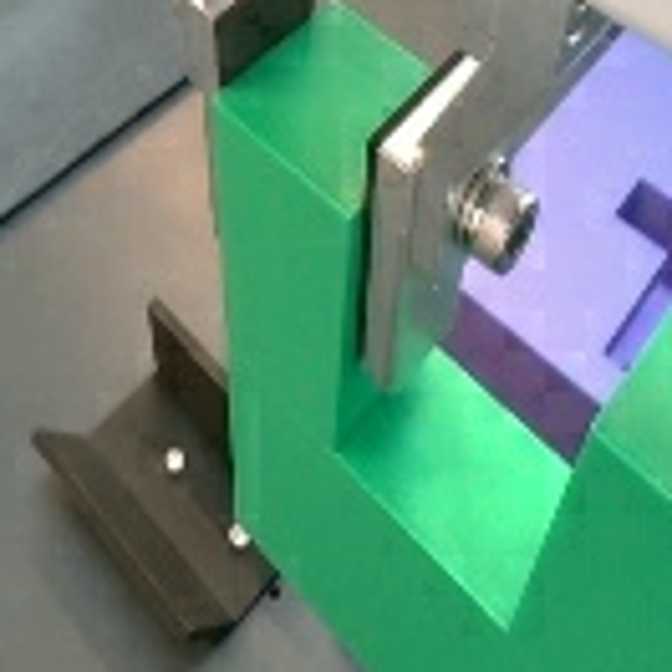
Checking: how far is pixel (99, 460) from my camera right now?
42.3 centimeters

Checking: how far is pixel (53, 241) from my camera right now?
51.3 centimeters

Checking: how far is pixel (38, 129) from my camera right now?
53.2 centimeters

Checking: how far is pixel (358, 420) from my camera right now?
15.4 centimeters

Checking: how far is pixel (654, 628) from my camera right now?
11.0 centimeters

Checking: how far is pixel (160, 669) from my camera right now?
37.5 centimeters

